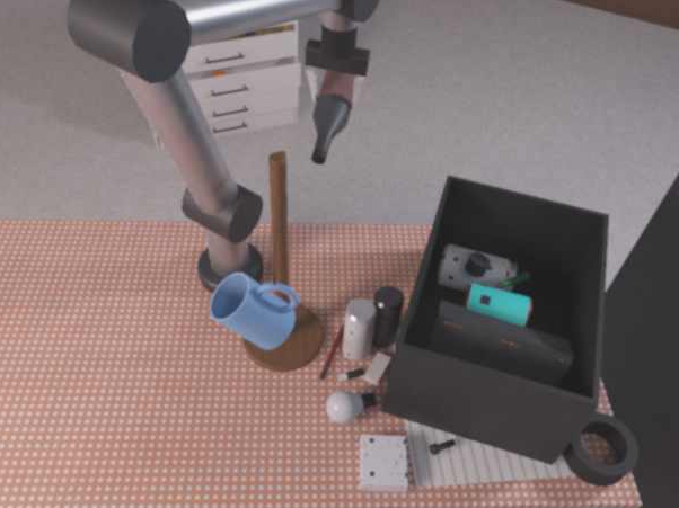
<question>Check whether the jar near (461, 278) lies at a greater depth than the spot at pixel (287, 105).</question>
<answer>no</answer>
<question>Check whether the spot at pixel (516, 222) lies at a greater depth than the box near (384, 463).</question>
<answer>yes</answer>
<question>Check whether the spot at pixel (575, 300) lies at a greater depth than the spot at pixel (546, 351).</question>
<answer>yes</answer>
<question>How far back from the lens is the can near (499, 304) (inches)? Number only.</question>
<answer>43.3</answer>
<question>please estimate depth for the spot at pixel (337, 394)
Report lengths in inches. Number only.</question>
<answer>43.0</answer>
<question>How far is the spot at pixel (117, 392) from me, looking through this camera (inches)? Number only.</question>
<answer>44.6</answer>
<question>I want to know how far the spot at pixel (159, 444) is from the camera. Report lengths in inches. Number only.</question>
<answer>42.4</answer>
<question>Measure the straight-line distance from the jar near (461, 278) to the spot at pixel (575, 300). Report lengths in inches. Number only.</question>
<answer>8.4</answer>
